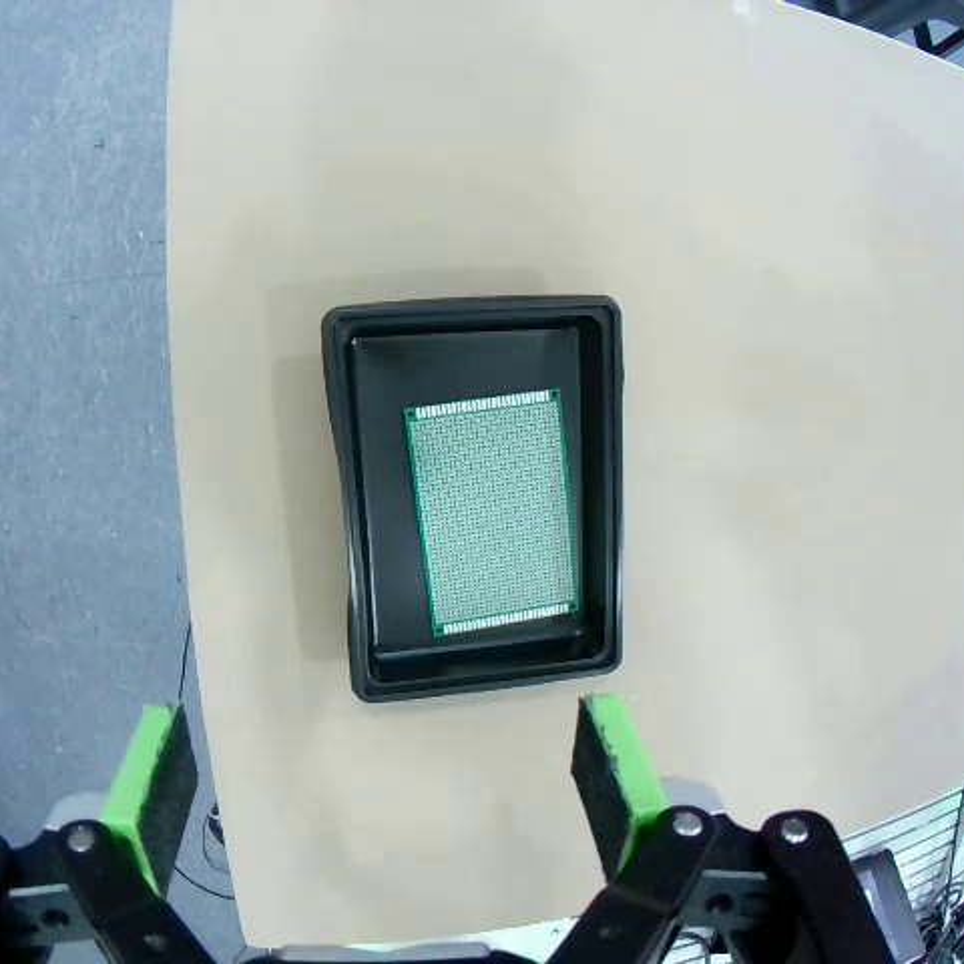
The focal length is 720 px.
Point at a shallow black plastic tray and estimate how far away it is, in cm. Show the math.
Location: (398, 356)
Endpoints: (469, 300), (492, 687)
Size in pixels = √((492 − 469)² + (687 − 300)²) = 388 px
True size ≈ 18.8 cm
Depth = focal length × true size ÷ size in pixels = 720 × 18.8 ÷ 388 = 34.9 cm
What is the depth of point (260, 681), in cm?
36.8
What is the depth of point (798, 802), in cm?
42.7
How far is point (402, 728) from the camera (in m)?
0.38
